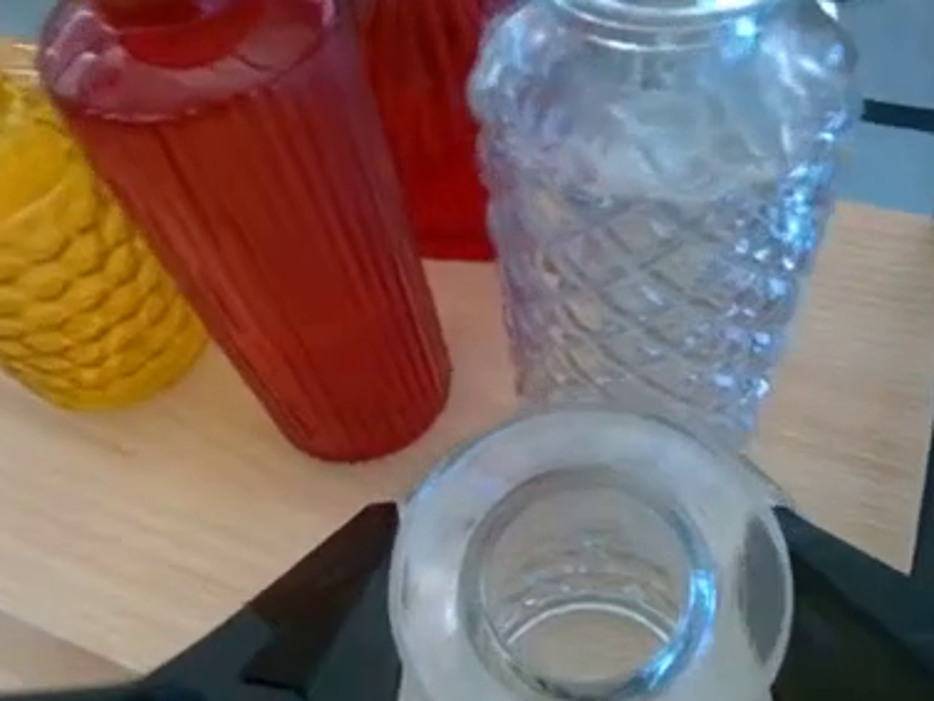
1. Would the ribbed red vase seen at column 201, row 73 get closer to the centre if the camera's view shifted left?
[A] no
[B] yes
B
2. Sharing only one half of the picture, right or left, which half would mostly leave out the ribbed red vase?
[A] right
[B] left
A
